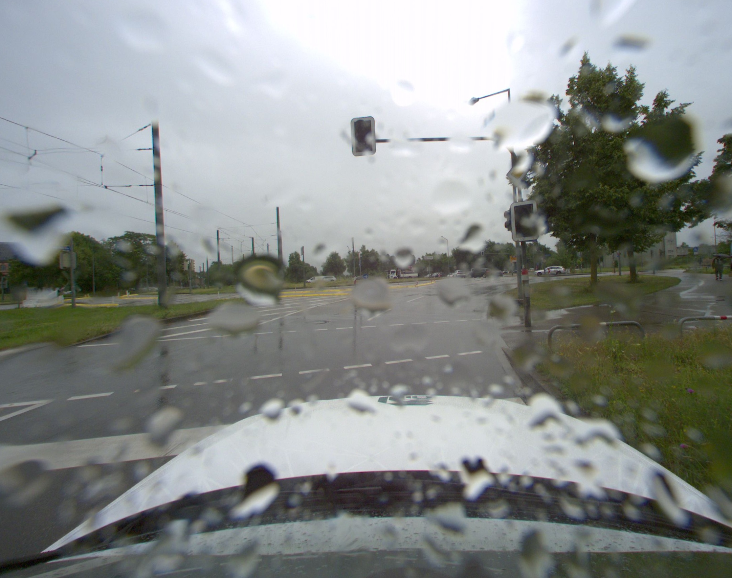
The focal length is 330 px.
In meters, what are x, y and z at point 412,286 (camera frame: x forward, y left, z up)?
(28.54, -4.23, 0.20)

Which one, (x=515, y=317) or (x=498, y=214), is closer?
(x=498, y=214)

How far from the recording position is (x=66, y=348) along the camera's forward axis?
824 cm

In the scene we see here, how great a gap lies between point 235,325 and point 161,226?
8215mm

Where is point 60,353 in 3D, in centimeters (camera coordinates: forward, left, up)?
(771, 633, -130)

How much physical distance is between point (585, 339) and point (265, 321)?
29.2 ft

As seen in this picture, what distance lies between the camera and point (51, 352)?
25.4 feet

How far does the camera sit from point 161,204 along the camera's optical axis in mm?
15628

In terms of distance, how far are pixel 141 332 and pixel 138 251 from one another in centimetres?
7912

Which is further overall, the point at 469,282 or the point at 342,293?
the point at 469,282

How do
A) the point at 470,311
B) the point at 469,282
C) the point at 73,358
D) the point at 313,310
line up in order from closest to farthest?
the point at 73,358
the point at 470,311
the point at 313,310
the point at 469,282

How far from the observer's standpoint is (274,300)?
19.3m

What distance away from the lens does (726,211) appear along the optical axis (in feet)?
107

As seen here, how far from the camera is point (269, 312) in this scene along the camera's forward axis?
1355cm

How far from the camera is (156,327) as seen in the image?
10.7 m

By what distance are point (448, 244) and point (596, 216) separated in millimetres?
27635

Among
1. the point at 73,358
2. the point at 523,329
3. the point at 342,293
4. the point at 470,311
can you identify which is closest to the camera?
the point at 523,329

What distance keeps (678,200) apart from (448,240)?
2693 cm

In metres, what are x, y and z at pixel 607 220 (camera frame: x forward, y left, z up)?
(16.07, -12.96, 3.59)

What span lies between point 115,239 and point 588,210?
296 feet

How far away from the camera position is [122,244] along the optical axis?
7641 cm

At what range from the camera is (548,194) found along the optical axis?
1408cm

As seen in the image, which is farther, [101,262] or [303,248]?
[101,262]
